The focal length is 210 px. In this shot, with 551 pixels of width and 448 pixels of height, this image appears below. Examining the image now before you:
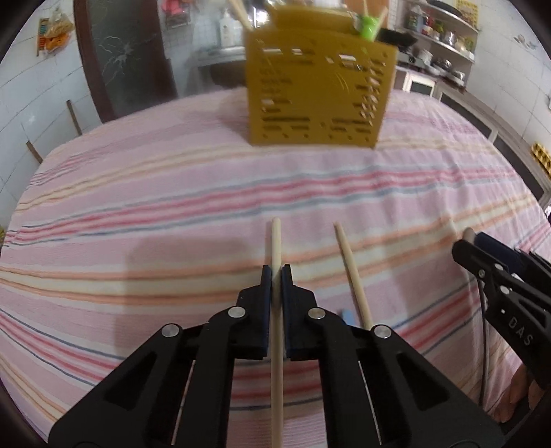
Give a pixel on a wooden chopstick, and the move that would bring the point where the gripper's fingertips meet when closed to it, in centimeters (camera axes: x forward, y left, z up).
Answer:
(276,241), offset (1.5, -0.1, 2.0)

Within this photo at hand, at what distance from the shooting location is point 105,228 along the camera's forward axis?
15.3 centimetres

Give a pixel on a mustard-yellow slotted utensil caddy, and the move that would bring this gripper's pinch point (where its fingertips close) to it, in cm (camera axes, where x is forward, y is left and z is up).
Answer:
(319,93), offset (4.9, -4.3, 15.8)

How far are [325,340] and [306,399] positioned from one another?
6.5cm

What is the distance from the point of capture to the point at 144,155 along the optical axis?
0.715 feet

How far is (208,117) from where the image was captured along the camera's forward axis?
10.51 inches

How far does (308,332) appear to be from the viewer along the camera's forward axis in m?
0.07

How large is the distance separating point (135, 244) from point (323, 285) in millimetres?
147

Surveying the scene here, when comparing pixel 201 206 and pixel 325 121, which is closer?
pixel 201 206

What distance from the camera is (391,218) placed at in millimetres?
160

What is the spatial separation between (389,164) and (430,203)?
2.46 inches

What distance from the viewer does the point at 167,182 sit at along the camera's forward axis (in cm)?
18.7

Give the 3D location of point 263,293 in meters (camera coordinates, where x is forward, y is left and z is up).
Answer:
(0.089, 0.005, -0.032)

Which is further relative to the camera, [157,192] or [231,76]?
[231,76]

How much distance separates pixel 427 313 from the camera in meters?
0.11

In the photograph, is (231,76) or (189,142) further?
(231,76)

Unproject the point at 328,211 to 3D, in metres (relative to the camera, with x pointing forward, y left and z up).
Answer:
(0.164, -0.042, 0.006)

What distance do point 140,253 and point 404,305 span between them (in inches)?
7.78

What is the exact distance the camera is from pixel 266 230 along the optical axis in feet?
0.51
